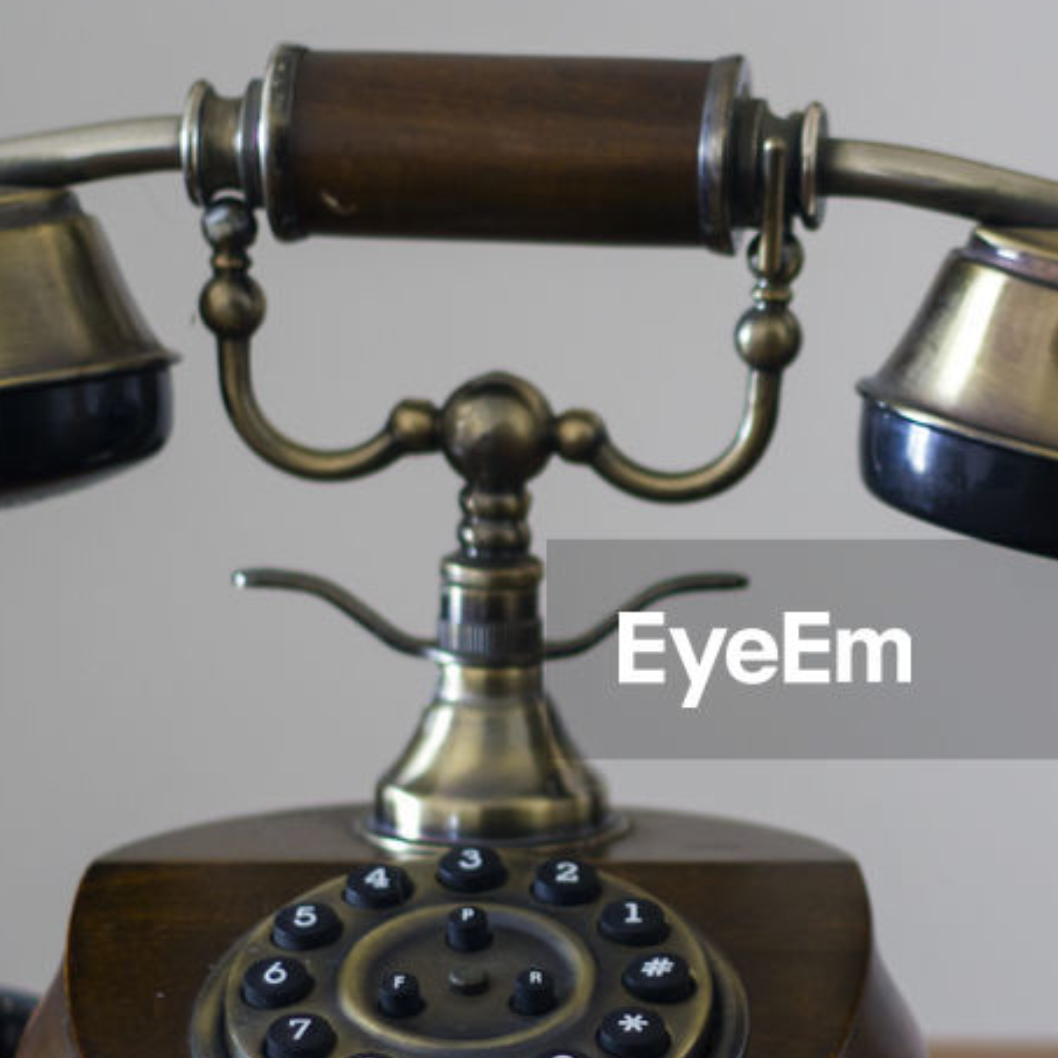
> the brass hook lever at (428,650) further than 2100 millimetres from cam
Nope
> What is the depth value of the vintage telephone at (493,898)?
That's 88.5 centimetres.
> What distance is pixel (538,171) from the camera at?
89.8 centimetres.
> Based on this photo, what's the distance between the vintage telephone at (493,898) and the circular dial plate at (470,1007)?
I'd say 3.3 centimetres.
